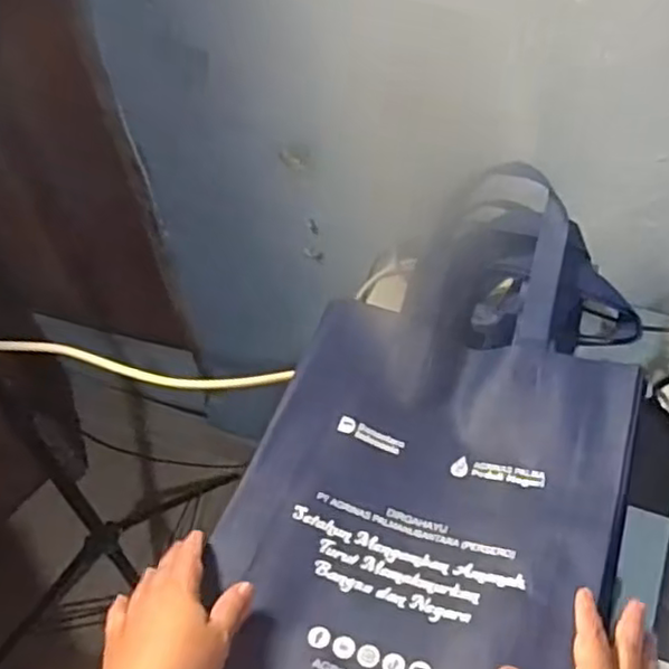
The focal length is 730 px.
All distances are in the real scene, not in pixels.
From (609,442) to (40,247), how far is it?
5.101 feet

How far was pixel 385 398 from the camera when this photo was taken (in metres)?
0.663

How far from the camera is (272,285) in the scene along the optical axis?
1.297 meters

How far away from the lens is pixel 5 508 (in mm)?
1553

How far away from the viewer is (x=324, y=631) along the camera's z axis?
0.532m

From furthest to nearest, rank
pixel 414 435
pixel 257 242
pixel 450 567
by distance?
pixel 257 242, pixel 414 435, pixel 450 567

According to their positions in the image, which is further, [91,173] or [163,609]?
[91,173]

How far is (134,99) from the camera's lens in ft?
3.465

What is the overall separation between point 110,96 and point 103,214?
0.843 metres

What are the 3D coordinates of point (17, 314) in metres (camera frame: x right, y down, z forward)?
(-0.767, -0.043, 1.823)

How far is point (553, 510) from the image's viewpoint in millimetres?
573

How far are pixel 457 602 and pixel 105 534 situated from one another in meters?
0.760

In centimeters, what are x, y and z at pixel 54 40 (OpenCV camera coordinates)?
(-59.9, -62.6, 165.5)

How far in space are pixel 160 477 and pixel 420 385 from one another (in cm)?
121.1

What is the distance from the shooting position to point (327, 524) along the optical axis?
23.20 inches

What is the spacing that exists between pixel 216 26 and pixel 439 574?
0.793m

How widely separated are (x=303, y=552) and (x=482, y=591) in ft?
0.469

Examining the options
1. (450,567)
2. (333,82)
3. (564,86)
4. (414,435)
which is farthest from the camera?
(333,82)

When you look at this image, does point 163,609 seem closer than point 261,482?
Yes

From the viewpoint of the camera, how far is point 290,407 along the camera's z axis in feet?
2.136

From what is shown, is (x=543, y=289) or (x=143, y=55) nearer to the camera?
(x=543, y=289)

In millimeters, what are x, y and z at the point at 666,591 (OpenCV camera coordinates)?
(270, 209, 570)

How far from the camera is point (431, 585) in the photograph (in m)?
0.553
